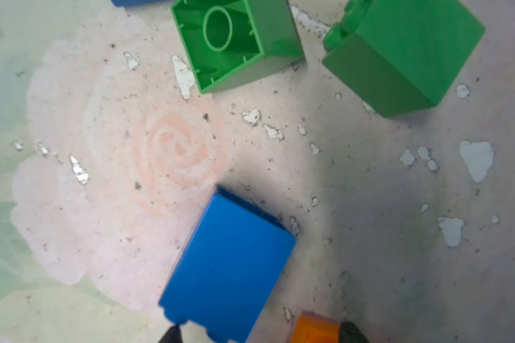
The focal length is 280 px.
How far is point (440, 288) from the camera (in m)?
0.139
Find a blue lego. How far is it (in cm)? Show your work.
Position in the image: (235, 254)
Opposite edges: (184, 248), (270, 293)
Size in the image = √((270 - 184)² + (293 - 248)²) = 97 px
Real size ≈ 3.6 cm
Depth = focal length × real size / size in the image = 280 × 3.6 / 97 = 10.4 cm
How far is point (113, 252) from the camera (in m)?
0.115
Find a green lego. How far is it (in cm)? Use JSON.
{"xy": [404, 38], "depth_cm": 9.4}
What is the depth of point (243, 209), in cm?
10.3
